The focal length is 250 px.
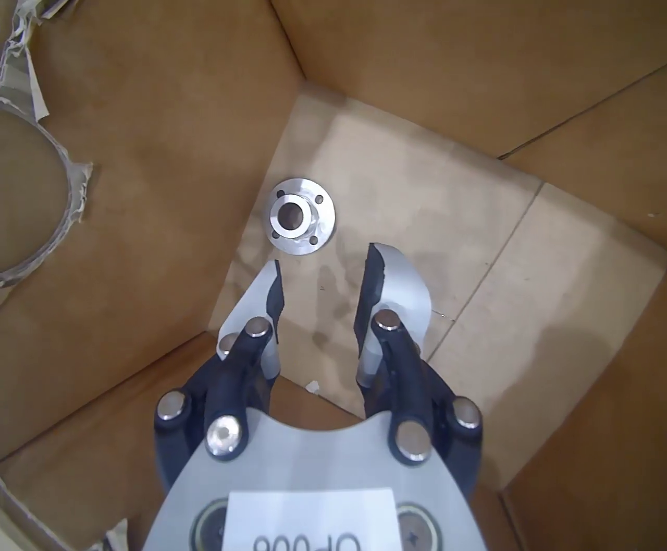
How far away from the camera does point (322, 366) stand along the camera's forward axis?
0.21 metres

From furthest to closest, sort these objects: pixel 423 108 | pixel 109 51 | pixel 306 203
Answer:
1. pixel 306 203
2. pixel 423 108
3. pixel 109 51

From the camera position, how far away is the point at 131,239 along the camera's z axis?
0.11 meters

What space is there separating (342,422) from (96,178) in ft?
0.70

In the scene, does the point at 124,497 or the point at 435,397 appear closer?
the point at 435,397

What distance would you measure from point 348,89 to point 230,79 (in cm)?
8.2

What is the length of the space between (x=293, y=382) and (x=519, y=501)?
0.661ft

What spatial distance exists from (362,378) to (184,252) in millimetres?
119

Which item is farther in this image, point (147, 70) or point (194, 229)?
point (194, 229)

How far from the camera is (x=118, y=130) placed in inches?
3.15

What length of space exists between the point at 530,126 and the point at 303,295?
17.3 centimetres

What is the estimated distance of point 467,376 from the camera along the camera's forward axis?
183 mm

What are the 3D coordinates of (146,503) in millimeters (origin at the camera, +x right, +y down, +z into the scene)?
(-76, 101, 99)

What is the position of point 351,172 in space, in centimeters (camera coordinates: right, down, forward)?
(2.1, -6.8, 17.9)

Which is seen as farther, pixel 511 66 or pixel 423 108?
pixel 423 108

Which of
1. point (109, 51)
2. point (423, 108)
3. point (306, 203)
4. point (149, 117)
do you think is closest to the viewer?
point (109, 51)

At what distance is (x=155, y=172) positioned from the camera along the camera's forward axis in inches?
3.98

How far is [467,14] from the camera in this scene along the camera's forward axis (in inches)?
2.88

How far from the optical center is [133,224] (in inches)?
4.07

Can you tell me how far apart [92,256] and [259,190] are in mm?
121

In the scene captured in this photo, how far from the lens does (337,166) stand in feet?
0.59

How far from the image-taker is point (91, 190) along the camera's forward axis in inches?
3.21

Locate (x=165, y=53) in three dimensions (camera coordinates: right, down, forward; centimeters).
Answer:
(-5.4, -7.4, 8.1)
